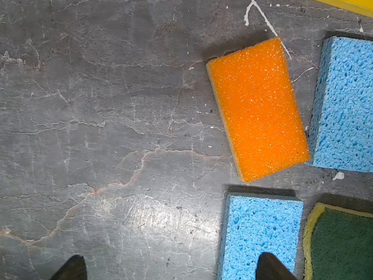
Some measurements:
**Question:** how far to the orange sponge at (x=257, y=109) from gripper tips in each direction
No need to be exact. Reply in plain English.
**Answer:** Move the gripper 8 centimetres to the right, 1 centimetre up and 15 centimetres forward.

